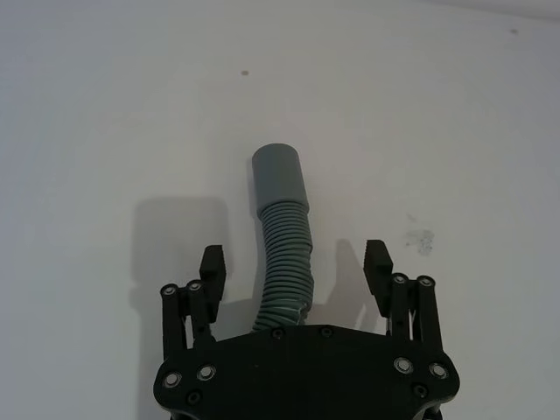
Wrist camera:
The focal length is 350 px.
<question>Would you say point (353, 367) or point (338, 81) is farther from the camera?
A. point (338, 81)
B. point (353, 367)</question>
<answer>A. point (338, 81)</answer>
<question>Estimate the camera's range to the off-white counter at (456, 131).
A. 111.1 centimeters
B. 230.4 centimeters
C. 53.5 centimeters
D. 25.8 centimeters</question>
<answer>D. 25.8 centimeters</answer>
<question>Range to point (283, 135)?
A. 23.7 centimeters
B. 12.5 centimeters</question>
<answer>A. 23.7 centimeters</answer>
